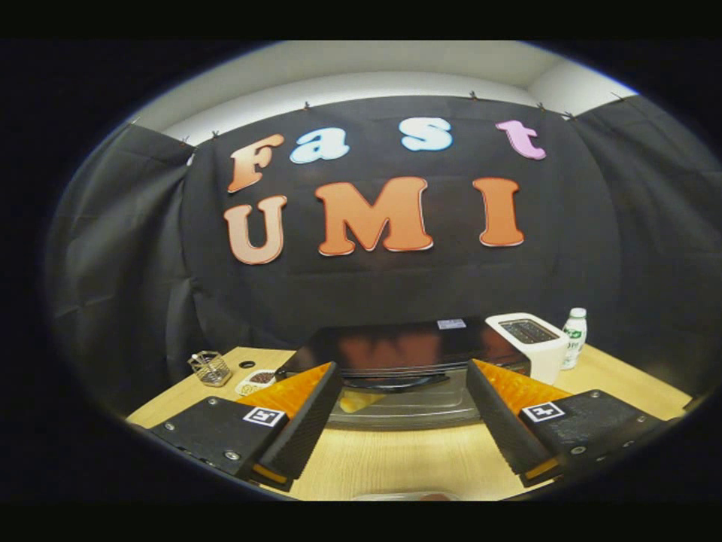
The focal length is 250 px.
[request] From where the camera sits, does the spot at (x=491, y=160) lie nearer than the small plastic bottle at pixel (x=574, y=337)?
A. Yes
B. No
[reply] B
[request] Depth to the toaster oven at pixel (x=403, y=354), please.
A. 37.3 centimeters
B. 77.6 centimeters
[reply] A
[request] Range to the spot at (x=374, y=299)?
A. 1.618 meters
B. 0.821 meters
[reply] B
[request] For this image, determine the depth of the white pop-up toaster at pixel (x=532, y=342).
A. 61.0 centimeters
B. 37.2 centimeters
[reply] B
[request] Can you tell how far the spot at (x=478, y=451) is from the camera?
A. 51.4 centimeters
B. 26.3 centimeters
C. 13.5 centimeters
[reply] B
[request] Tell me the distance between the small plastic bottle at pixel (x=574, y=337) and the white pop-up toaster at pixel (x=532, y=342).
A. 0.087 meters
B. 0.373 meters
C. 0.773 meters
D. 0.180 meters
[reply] D
